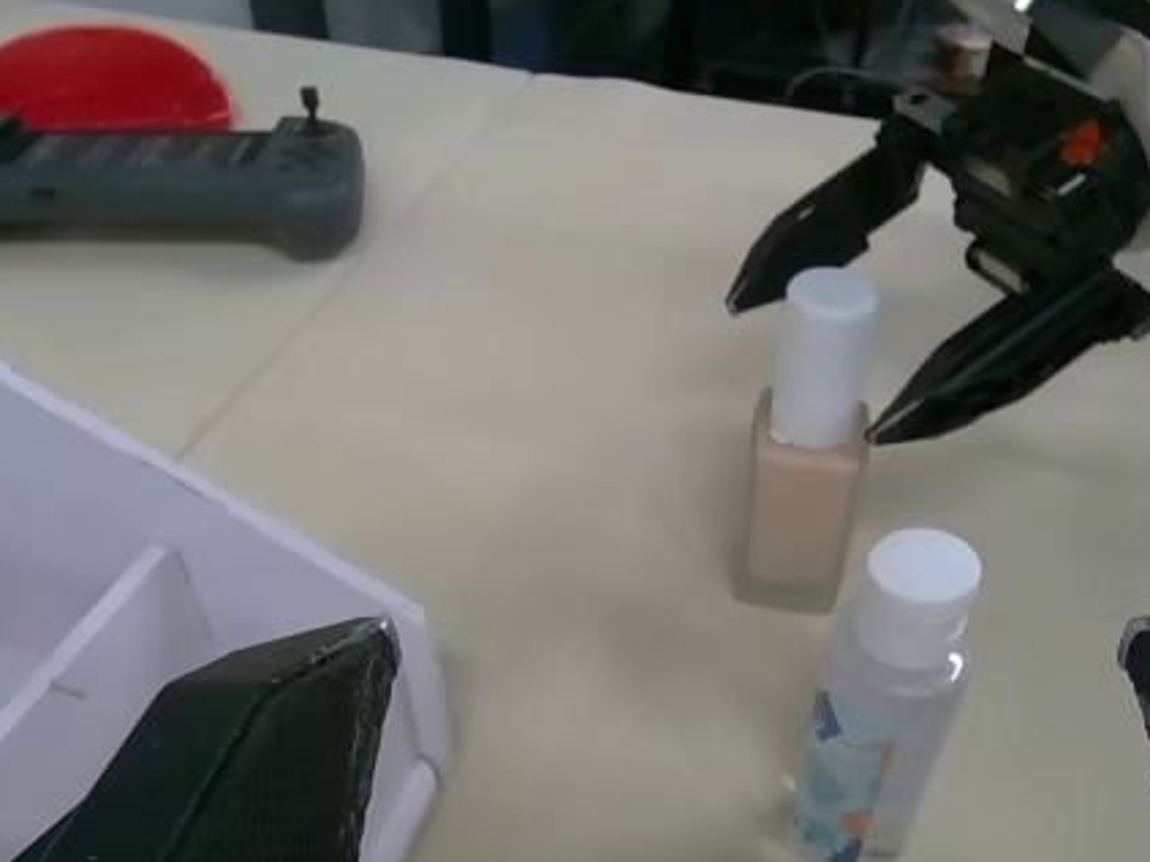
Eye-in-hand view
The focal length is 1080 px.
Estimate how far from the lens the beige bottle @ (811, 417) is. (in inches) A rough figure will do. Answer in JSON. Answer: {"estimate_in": 12}
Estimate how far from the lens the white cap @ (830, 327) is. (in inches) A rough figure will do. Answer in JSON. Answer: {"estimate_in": 11}
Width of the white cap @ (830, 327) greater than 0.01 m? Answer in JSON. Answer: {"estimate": true}
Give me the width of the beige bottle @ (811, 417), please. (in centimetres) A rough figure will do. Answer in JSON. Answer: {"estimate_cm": 3}
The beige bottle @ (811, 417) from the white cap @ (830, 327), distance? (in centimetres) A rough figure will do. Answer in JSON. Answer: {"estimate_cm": 3}
